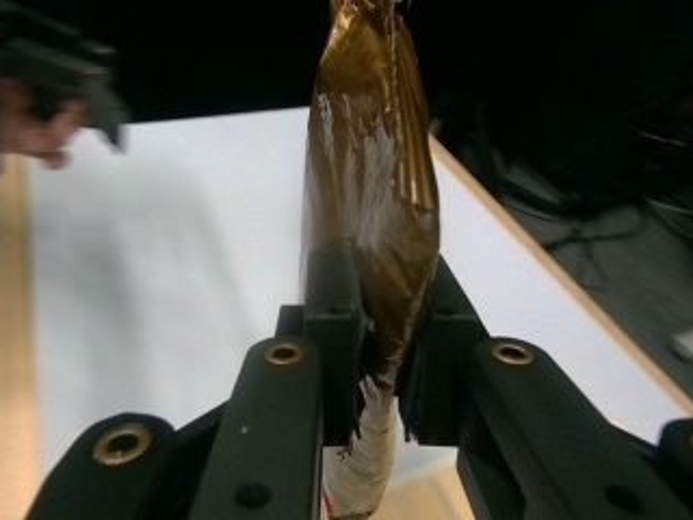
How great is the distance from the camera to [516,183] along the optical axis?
1.738m

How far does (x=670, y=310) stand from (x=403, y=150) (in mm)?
1741

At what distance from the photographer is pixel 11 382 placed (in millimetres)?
349

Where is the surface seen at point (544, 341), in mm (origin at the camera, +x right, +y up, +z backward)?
(188, -77, -457)

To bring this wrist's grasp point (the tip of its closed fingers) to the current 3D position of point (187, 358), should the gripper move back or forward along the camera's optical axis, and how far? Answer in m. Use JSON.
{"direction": "forward", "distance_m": 0.268}

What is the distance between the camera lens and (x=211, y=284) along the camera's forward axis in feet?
1.438

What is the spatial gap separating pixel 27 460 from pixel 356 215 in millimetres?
348

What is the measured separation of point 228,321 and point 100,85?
0.224m

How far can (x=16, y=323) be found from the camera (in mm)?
387

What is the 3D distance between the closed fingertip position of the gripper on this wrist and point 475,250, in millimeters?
445

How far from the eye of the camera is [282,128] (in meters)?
0.650

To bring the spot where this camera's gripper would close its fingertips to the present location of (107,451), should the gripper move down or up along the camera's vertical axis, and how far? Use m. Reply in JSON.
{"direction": "down", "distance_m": 0.016}

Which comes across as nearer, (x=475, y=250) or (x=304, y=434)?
(x=304, y=434)

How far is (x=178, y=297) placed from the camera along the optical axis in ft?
1.382

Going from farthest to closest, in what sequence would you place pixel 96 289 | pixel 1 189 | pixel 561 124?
pixel 561 124
pixel 1 189
pixel 96 289

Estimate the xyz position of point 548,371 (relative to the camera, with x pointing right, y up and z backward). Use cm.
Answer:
(2.9, -1.6, -6.8)

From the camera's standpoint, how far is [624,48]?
1.370 metres

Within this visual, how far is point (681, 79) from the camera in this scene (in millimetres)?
1365

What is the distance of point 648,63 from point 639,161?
466 mm

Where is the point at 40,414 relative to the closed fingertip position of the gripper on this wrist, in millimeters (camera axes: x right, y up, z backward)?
(-226, -106, -217)

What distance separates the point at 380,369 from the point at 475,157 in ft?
5.709

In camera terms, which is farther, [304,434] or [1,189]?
[1,189]

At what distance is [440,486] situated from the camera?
0.290m

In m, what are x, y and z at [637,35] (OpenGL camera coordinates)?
(0.811, 0.627, -1.344)

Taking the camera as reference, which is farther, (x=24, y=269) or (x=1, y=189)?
(x=1, y=189)

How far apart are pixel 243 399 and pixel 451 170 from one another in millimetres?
622

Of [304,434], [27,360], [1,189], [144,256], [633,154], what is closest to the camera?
[304,434]
